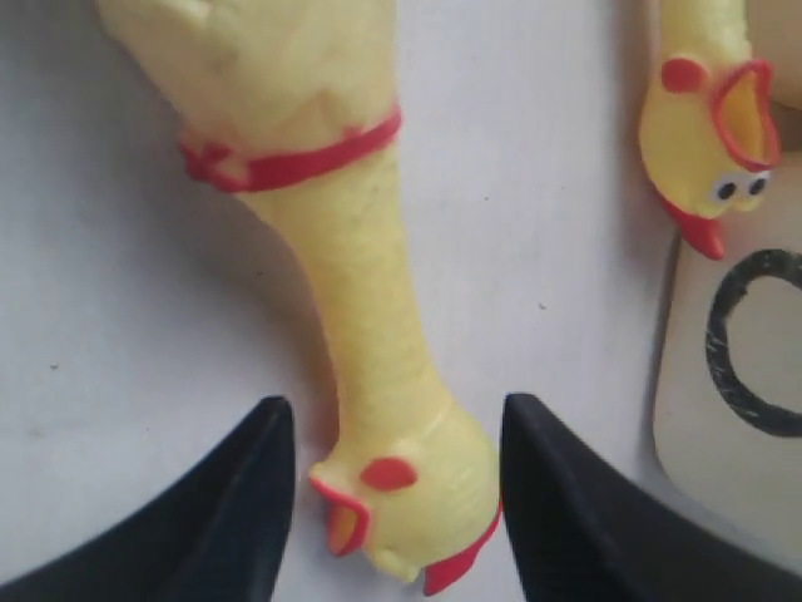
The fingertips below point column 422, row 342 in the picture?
yes
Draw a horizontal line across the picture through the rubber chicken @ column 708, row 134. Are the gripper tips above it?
no
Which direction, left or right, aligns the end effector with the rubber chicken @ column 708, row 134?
right
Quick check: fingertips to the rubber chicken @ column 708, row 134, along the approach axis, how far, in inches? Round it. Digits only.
4
